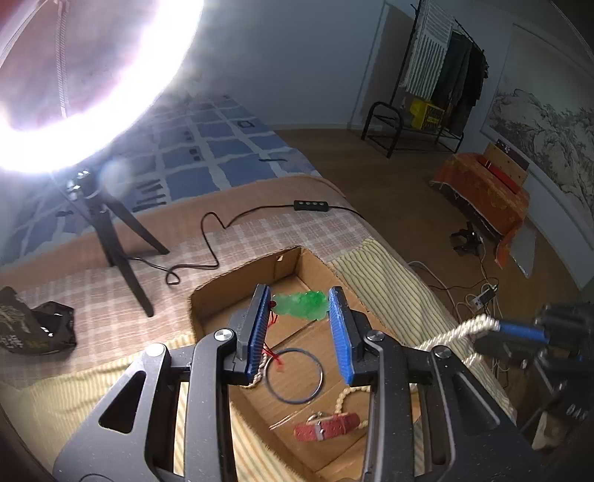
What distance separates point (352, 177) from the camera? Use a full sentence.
From the viewpoint of this photo, point (352, 177) is 130 cm away.
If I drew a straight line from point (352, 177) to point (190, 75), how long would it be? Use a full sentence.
A string stretched from point (352, 177) to point (190, 75) would measure 102 cm.
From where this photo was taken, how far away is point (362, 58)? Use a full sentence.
The image puts point (362, 58) at a depth of 144 cm.
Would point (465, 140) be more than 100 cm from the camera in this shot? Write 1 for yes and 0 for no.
1
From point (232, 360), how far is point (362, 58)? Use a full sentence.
The straight-line distance between point (232, 360) and point (362, 58) is 211 cm.
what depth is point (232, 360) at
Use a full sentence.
The camera's distance to point (232, 360) comes out to 7 cm.
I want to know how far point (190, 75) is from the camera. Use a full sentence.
In this image, the depth of point (190, 75) is roughly 67 cm.
